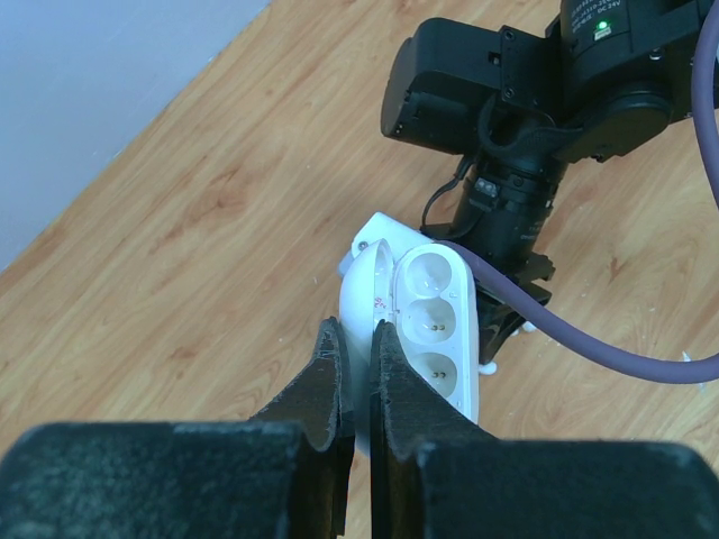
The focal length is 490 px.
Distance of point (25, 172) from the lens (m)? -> ~0.501 m.
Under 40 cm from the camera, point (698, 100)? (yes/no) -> Yes.
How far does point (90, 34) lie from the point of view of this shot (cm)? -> ~47.1 cm.
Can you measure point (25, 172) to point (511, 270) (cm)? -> ~49.1 cm.
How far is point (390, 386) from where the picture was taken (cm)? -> ~9.3 cm.
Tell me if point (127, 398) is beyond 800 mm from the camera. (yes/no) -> No.
